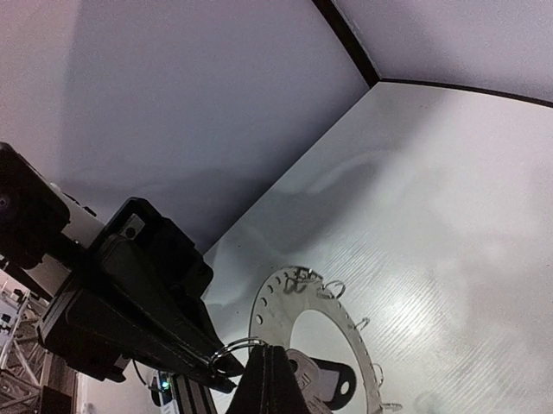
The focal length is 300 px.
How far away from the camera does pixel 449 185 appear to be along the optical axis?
0.372m

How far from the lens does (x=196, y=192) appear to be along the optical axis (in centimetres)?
66.7

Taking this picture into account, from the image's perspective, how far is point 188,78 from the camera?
57.7cm

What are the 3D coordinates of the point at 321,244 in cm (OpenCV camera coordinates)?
(8.6, 6.0, 47.2)

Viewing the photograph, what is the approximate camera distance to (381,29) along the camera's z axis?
55.8cm

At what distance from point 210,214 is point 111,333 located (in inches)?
23.60

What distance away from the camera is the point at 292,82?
66.8 cm

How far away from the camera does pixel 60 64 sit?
17.95 inches

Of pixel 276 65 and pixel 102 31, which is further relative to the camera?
pixel 276 65

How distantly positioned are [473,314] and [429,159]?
0.265 m

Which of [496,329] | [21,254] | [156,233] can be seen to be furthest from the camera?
[496,329]

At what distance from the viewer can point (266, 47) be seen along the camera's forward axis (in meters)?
0.617

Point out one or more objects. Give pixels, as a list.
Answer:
- flat ring-shaped metal disc [272, 302]

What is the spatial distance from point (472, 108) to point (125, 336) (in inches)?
22.74

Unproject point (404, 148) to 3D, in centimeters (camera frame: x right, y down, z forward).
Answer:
(24.2, -10.4, 48.2)

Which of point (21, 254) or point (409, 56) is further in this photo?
point (409, 56)

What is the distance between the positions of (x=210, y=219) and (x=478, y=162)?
0.573m

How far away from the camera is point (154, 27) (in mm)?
509
